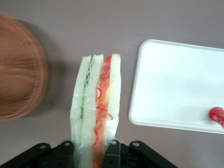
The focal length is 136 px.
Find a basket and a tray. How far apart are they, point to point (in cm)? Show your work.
Basket: pixel (19, 66), depth ≈ 38.8 cm
Tray: pixel (175, 80), depth ≈ 41.2 cm
Difference in the image plane ≈ 46.1 cm
Depth difference = 41.2 − 38.8 = 2.4 cm
Distance = √(difference in the image plane² + depth difference²) = √(46.1² + 2.4²) = 46.2 cm
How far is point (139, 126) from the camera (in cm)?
44.9
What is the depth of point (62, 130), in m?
0.451
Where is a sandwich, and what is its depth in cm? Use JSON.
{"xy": [96, 105], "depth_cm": 12.4}
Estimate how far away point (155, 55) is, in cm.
39.6
